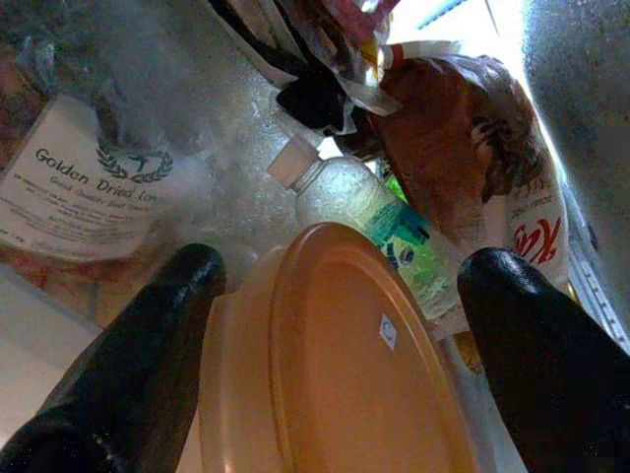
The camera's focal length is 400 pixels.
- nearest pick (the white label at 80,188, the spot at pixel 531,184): the white label at 80,188
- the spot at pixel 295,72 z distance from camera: 26.0 cm
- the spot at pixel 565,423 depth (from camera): 6.4 cm
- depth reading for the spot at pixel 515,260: 8.8 cm
